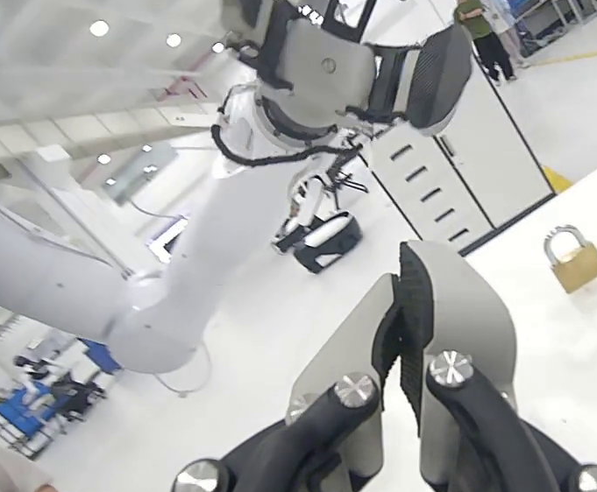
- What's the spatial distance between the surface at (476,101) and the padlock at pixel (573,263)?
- About 1.87 meters
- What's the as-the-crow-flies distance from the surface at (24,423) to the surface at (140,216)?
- About 2.81 meters
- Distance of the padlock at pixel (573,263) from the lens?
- About 0.35 meters
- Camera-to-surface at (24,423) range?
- About 4.73 meters
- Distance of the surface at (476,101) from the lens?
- About 1.95 meters
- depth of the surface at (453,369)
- About 0.08 meters
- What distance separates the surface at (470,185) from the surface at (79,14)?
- About 4.36 meters
